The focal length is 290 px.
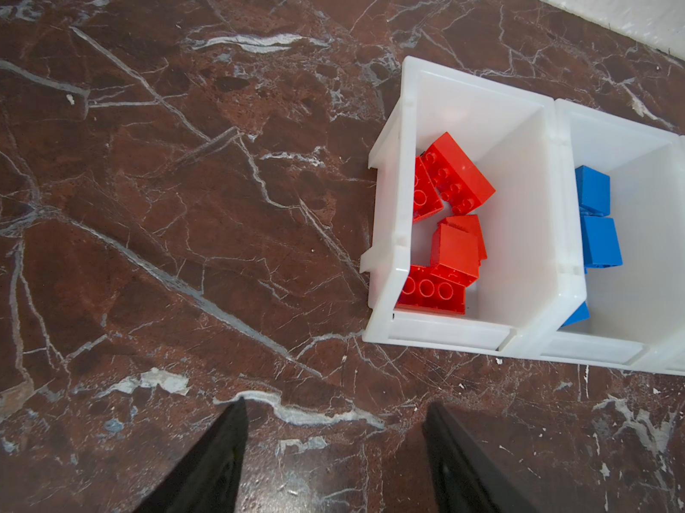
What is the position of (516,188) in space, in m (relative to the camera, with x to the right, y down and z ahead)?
(0.137, -0.050, 0.231)

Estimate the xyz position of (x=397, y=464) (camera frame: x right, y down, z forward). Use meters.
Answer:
(0.041, 0.146, 0.217)

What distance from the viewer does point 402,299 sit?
221 millimetres

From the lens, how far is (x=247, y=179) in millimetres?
235

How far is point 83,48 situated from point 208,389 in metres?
0.272

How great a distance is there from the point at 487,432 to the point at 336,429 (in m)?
0.126

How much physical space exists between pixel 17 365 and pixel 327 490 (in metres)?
0.217

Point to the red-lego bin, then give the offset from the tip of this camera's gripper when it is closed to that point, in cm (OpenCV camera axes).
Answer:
[389,249], offset (3.0, -5.4, 7.7)

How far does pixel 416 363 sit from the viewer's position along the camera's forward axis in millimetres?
236

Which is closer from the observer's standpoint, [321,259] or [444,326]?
[444,326]

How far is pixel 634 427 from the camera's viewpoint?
27.0 centimetres

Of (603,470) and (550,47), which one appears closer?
(603,470)

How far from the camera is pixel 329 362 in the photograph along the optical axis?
0.220 meters

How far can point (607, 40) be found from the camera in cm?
37.8

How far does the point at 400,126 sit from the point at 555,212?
11.8 centimetres

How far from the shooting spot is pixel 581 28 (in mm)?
372

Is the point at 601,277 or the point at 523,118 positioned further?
the point at 601,277

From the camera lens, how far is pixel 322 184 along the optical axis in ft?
0.816
